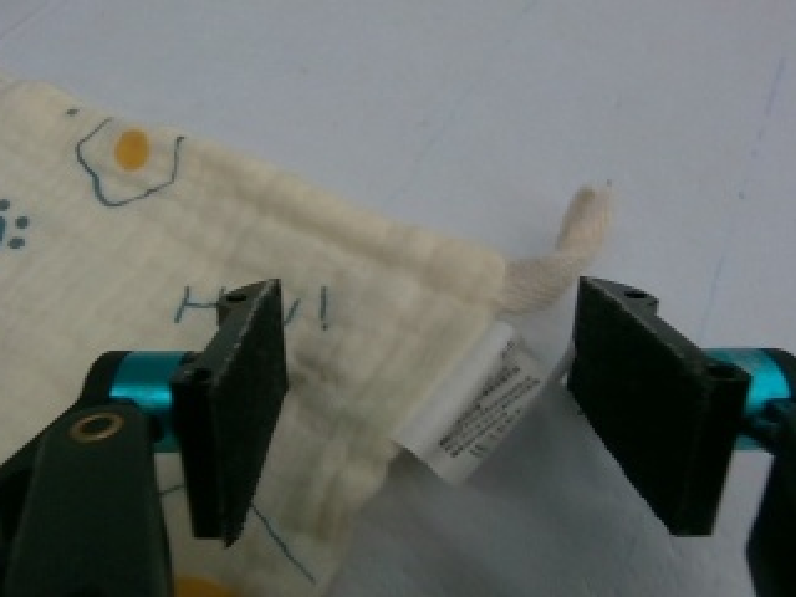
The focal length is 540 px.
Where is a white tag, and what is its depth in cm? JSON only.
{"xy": [463, 421], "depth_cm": 9.8}
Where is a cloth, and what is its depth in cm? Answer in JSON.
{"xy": [55, 225], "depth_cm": 12.7}
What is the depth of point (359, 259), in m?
0.120
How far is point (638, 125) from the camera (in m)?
0.139
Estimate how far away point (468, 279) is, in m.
0.117
